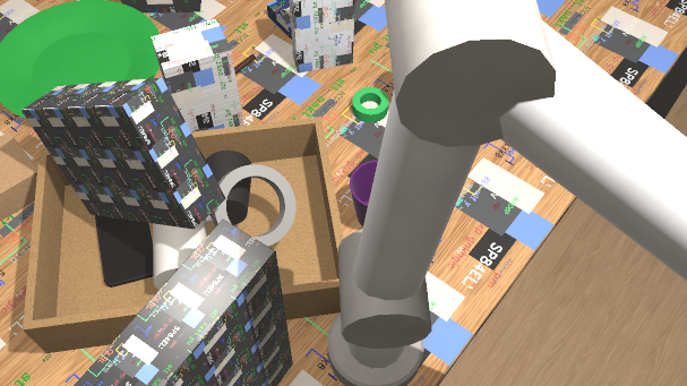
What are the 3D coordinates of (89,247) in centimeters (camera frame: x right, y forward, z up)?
(-34.0, 90.1, -7.3)

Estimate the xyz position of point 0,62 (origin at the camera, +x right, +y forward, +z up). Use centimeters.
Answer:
(-53.9, 106.5, 20.4)

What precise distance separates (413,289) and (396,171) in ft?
0.590

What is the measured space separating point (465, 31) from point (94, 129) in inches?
20.59

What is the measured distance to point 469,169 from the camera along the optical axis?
0.484 metres

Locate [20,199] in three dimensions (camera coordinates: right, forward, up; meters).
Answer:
(-0.444, 0.925, -0.010)

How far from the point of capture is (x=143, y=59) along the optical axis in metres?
1.084

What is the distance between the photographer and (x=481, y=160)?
3.258 ft

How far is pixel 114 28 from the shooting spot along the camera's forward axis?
112.6 cm

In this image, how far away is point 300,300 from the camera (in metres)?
0.808

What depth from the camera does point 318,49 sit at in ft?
3.457

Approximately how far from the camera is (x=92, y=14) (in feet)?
3.726

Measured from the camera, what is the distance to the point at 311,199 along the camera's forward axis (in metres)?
0.948

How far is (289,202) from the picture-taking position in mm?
861

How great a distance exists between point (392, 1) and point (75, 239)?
0.661 m
